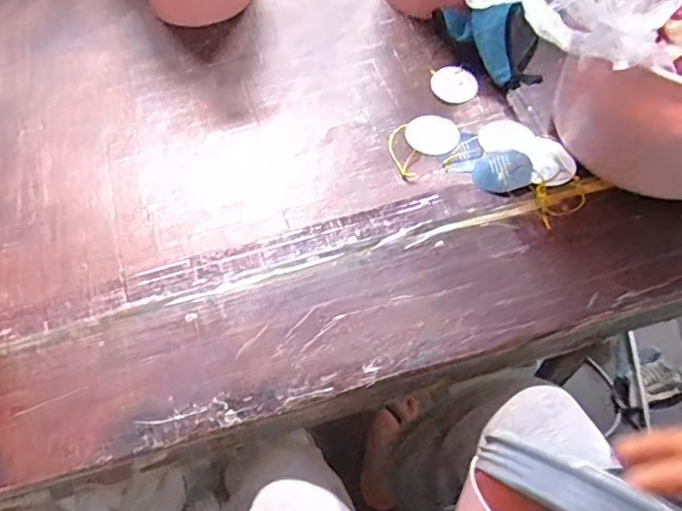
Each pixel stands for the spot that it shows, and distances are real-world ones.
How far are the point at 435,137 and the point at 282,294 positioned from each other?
237 mm

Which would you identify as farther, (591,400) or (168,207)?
(591,400)

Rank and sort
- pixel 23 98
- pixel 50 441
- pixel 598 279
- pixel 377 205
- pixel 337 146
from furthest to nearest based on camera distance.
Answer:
1. pixel 23 98
2. pixel 337 146
3. pixel 377 205
4. pixel 598 279
5. pixel 50 441

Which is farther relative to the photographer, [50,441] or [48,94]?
[48,94]

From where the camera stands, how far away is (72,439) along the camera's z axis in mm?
424

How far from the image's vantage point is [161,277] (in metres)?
0.509

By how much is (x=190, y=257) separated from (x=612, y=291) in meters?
0.374

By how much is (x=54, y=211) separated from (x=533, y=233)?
469 millimetres

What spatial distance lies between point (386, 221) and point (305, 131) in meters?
0.154

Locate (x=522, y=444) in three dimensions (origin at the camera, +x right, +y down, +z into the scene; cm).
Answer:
(9.1, 9.6, 28.3)

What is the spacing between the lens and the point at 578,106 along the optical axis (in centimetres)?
53.6

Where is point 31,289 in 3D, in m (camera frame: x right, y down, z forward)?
(-0.292, 0.032, 0.508)

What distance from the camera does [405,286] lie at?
49.6 centimetres

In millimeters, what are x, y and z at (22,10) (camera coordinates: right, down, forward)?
(-444, -340, 779)

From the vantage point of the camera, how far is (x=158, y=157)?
0.595 m

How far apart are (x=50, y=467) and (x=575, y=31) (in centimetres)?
50.5

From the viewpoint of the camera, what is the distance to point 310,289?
19.54 inches

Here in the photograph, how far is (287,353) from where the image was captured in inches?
18.24

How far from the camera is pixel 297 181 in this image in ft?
1.882

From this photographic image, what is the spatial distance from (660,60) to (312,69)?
35.2cm

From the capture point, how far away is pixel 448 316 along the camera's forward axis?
0.477 meters

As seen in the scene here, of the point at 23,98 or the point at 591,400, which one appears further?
the point at 591,400

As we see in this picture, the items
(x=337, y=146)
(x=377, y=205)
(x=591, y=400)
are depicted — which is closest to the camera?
(x=377, y=205)
